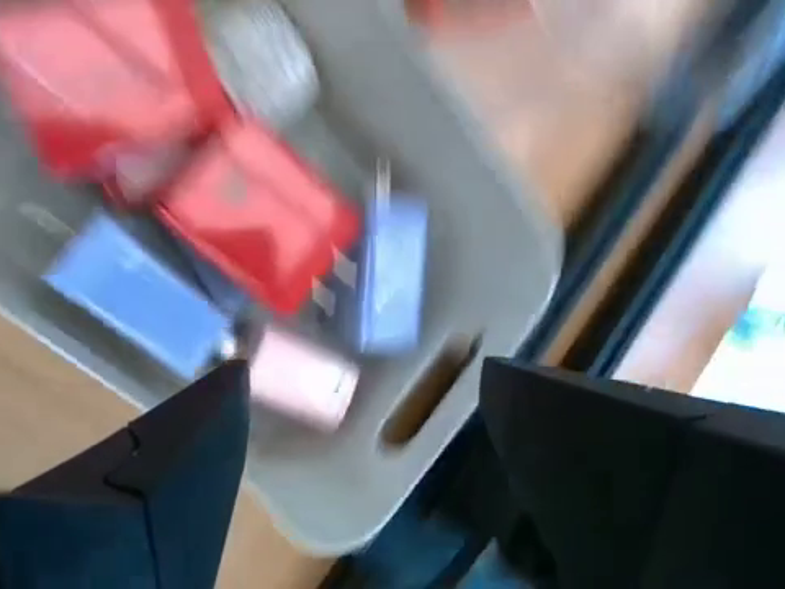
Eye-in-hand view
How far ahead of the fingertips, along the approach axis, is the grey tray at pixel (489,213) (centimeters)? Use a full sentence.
In the pointing direction, the distance still to close between the jaws and the grey tray at pixel (489,213) is 10.3 centimeters.

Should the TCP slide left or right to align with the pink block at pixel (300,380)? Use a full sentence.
Relative to my fingers, the pink block at pixel (300,380) is on my left.

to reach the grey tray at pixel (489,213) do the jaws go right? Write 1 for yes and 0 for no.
1

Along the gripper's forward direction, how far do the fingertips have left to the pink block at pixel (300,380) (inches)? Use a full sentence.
The pink block at pixel (300,380) lies ahead of the gripper tips, along the gripper axis, by 3.0 inches.

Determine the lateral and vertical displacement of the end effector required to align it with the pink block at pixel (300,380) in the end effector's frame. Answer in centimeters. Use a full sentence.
The alignment correction needed for the pink block at pixel (300,380) in gripper coordinates is 1.9 centimeters left and 4.3 centimeters down.

